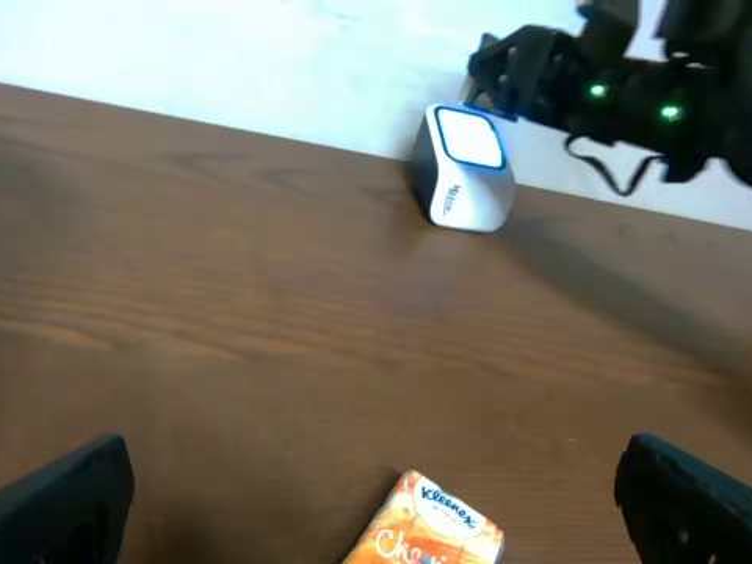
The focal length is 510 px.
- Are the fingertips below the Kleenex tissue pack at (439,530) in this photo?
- no
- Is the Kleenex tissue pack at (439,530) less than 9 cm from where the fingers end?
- no
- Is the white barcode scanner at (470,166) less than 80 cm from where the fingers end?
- yes
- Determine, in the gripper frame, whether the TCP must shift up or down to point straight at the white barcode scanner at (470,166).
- down
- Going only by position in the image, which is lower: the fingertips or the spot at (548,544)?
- the spot at (548,544)
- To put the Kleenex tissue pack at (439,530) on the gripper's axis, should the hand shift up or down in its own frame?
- down
